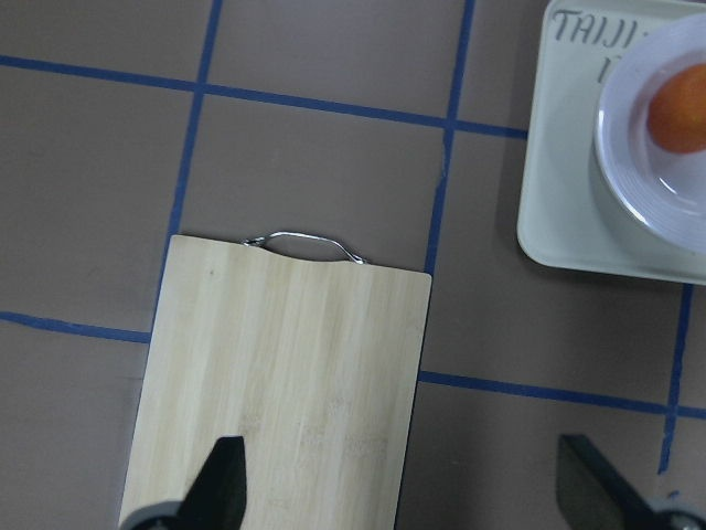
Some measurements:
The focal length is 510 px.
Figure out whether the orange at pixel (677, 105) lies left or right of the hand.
Right
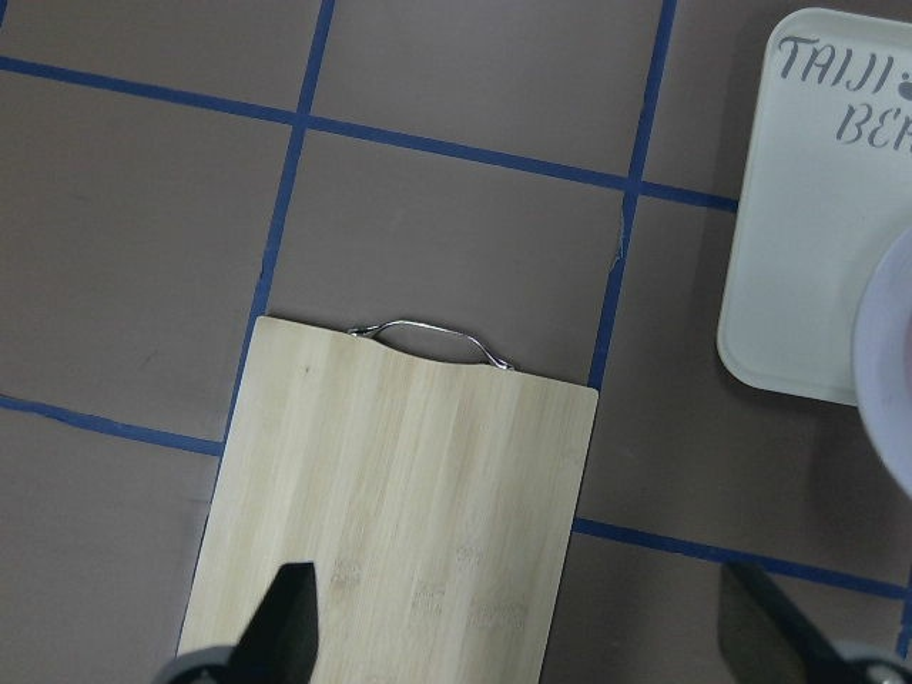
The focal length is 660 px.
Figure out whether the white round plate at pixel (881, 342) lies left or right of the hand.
Right
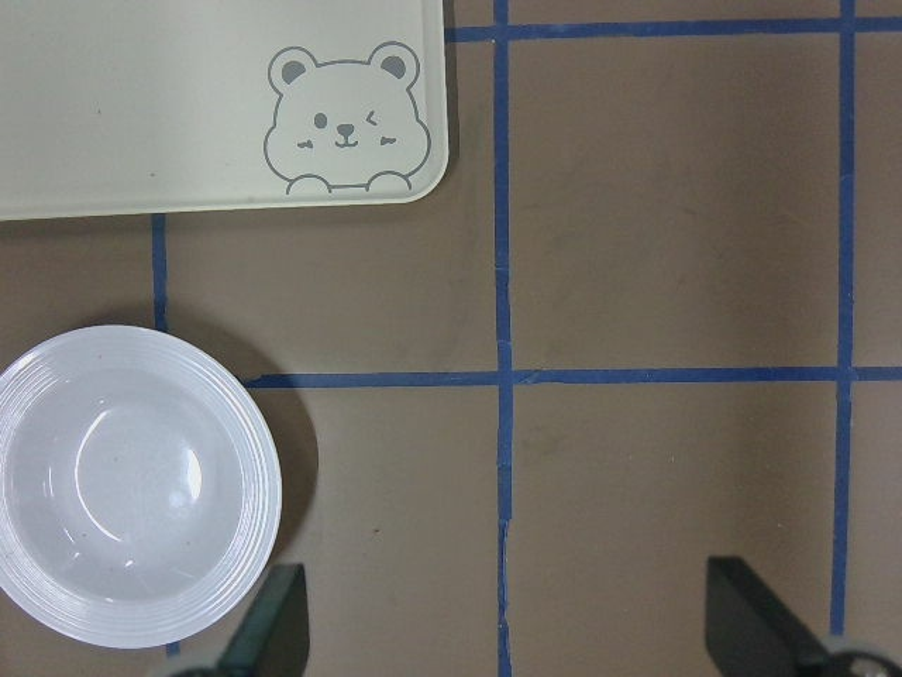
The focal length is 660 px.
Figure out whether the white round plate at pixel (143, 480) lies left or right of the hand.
Left
